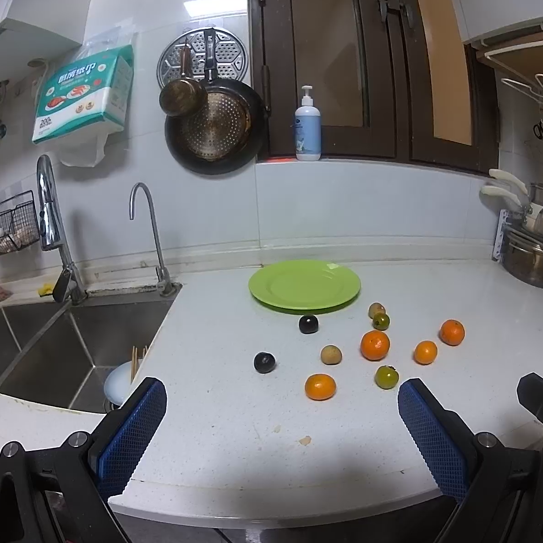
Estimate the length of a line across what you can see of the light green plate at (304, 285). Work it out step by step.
Real span ≈ 21.7 cm
Opposite edges: (249, 285), (360, 285)
Apparent span = 360 - 249 = 111 px
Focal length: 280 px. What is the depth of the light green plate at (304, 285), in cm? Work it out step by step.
Distance = focal length × real span / apparent span = 280 × 21.7 / 111 = 54.7 cm
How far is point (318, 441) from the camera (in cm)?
26.2
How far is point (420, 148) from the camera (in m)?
0.627
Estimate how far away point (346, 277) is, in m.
0.572
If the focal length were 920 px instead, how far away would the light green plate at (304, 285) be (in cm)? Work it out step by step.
Distance = focal length × real span / apparent span = 920 × 21.7 / 111 = 179.9 cm
